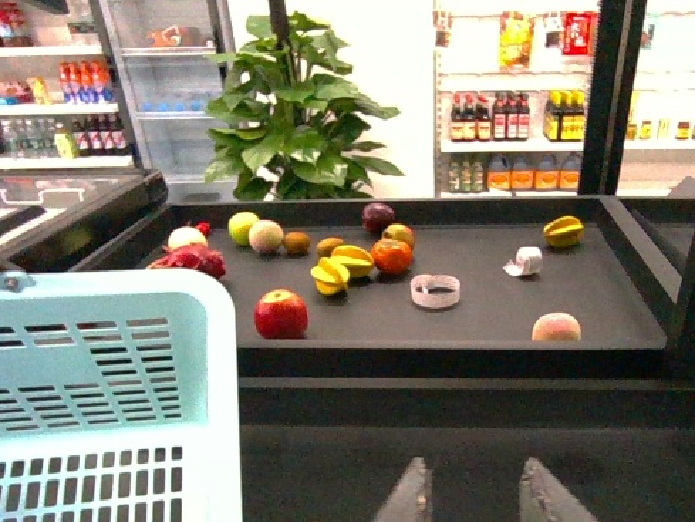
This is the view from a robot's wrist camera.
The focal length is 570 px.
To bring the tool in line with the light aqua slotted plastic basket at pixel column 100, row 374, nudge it left.
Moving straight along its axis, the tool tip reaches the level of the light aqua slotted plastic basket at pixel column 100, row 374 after 28.0 cm.
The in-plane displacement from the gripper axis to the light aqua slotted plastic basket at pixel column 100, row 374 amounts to 24.7 cm to the left and 16.2 cm down.
